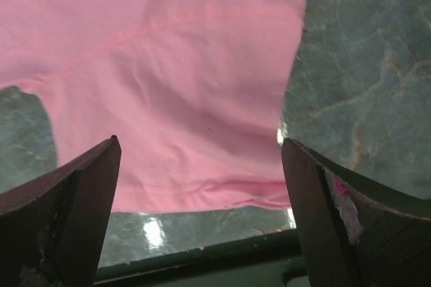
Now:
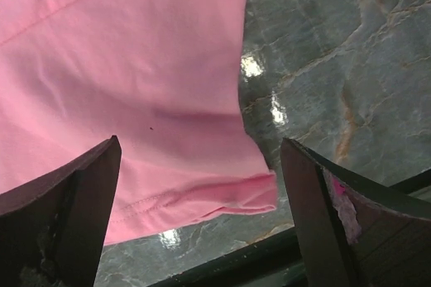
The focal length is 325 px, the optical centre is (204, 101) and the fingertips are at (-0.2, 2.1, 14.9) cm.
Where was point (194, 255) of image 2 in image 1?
[218, 234]
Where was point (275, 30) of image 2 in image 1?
[314, 73]
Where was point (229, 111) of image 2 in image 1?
[270, 127]
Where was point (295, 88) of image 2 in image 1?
[321, 120]
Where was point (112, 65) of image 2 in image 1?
[188, 77]
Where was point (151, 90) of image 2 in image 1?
[214, 101]
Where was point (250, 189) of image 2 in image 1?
[275, 189]
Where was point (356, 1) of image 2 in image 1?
[379, 63]
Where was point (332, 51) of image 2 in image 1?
[354, 97]
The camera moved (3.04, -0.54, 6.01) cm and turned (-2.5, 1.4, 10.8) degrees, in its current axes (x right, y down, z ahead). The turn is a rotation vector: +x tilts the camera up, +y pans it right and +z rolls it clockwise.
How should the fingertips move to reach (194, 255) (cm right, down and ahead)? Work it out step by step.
Same point in image 1: (218, 234)
Lens distortion: small
Corrected for the turn = (218, 234) rotated by (2.5, -1.4, -10.8) degrees = (233, 213)
Parallax in y = 213 - 255 = -42 px
Pixels from centre = 213 - 101 = 112 px
Depth = (focal length * move down - pixels from centre * move ahead) / parallax = (325 * (-0.54) - 112 * 6.01) / (-42) = (-175.5 - 673.12) / (-42) = -848.62 / (-42) = 20.2 cm
Right of the camera = (x - centre x) * depth / focal length = (194 - 204) * 20.2 / 325 = -0.6 cm
Down from the camera = (y - centre y) * depth / focal length = (255 - 101) * 20.2 / 325 = 9.6 cm
From the fingertips = (right, down, depth) - fingertips = (-0.6, 9.6, 20.2) - (-0.2, 2.1, 14.9) = (-0.4, 7.5, 5.3) cm
Would closing now pinch that exact spot? no
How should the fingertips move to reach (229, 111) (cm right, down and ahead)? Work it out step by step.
Same point in image 1: (270, 127)
Lens distortion: small
Corrected for the turn = (270, 127) rotated by (2.5, -1.4, -10.8) degrees = (264, 101)
Parallax in x = 264 - 229 = 35 px
Pixels from centre = 264 - 204 = 60 px
Depth = (focal length * move right - pixels from centre * move ahead) / parallax = (325 * 3.04 - 60 * 6.01) / 35 = (988 - 360.6) / 35 = 627.4 / 35 = 17.9 cm
Right of the camera = (x - centre x) * depth / focal length = (229 - 204) * 17.9 / 325 = 1.4 cm
Down from the camera = (y - centre y) * depth / focal length = (111 - 101) * 17.9 / 325 = 0.6 cm
From the fingertips = (right, down, depth) - fingertips = (1.4, 0.6, 17.9) - (-0.2, 2.1, 14.9) = (1.6, -1.5, 3.0) cm
Would closing now pinch that exact spot? no
